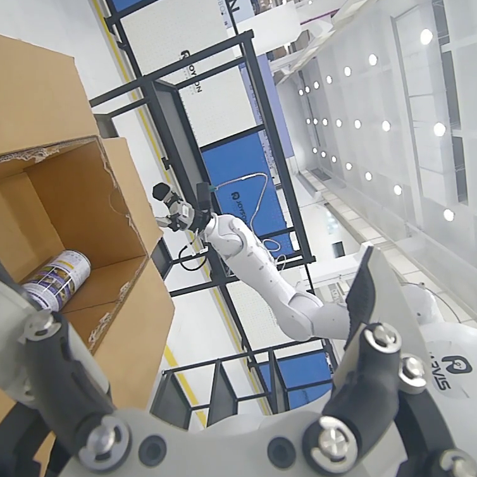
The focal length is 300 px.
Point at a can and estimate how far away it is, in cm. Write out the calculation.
Pixel: (61, 277)
Edges: (46, 264), (74, 293)
Size in the image = sqrt((74 - 46)^2 + (293 - 264)^2) = 40 px
Actual size: about 6.3 cm
Distance from the camera = focal length * actual size / size in the image = 300 * 6.3 / 40 = 47.2 cm
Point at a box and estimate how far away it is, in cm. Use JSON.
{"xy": [26, 182], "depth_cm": 52.0}
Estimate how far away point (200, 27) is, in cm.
271.5
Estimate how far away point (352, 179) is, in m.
6.449
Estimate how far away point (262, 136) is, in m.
3.060
